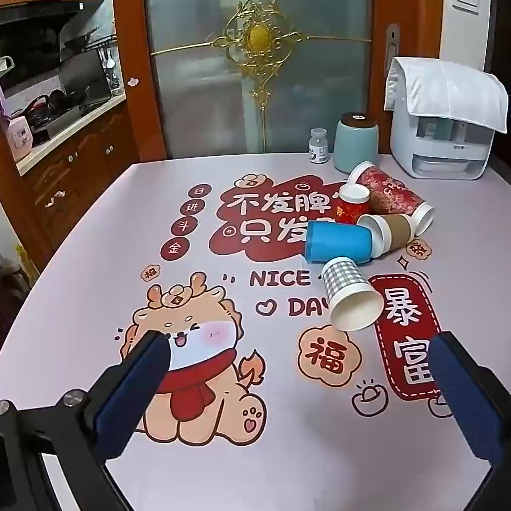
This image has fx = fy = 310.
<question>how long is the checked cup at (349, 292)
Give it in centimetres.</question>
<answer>The longest visible dimension of the checked cup at (349, 292) is 10.1 centimetres.</answer>
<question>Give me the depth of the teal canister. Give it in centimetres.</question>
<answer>Looking through the camera, the teal canister is about 66.8 centimetres away.</answer>
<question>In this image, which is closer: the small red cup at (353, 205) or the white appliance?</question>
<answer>The nearer to the camera, of the small red cup at (353, 205) and the white appliance, is the small red cup.</answer>
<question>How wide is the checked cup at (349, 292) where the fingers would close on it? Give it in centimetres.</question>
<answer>To grasp the checked cup at (349, 292), the gripper must open about 5.8 centimetres.</answer>
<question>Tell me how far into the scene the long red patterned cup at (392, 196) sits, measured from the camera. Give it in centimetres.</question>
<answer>Measured from the camera, the long red patterned cup at (392, 196) is 53.8 centimetres away.</answer>
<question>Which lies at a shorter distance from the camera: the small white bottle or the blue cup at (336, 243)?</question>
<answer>Weighing the small white bottle against the blue cup at (336, 243) for camera distance, the nearer is the blue cup.</answer>
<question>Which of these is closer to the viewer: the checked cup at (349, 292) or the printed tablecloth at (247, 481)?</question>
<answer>Between the checked cup at (349, 292) and the printed tablecloth, the one closer to the camera is the printed tablecloth.</answer>
